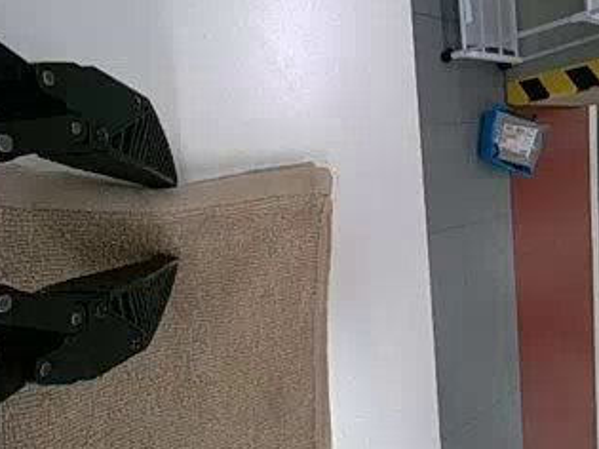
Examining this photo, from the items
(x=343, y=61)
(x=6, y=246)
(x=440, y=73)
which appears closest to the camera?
(x=6, y=246)

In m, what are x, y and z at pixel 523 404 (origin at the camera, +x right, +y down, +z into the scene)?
(1.090, 0.874, 1.940)

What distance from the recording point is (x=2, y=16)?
7.18 inches

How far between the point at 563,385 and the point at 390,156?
250.8cm

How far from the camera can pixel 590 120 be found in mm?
2249

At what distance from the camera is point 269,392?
0.252 m

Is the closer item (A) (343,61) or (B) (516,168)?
(A) (343,61)

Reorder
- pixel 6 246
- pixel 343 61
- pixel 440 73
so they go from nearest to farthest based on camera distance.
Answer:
1. pixel 6 246
2. pixel 343 61
3. pixel 440 73

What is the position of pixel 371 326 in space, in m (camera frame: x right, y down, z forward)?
(0.052, 0.073, 0.294)

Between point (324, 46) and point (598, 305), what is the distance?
2842 mm

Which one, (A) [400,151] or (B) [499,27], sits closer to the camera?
(A) [400,151]

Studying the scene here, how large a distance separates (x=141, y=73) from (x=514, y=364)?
2.119 m

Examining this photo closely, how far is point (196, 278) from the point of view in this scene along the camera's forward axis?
22.5 cm

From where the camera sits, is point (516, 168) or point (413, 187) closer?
point (413, 187)

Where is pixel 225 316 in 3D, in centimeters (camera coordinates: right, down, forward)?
(-4.2, 5.2, 23.5)

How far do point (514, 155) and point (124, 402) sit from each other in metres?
1.781

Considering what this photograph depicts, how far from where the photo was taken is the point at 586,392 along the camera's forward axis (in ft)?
7.684

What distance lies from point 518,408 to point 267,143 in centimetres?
217.9

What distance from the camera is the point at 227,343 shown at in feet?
0.778

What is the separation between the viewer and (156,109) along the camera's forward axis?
21.6 cm

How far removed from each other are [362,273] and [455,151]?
145.4 centimetres

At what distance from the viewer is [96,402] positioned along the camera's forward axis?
0.203m

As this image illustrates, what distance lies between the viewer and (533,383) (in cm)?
198.0
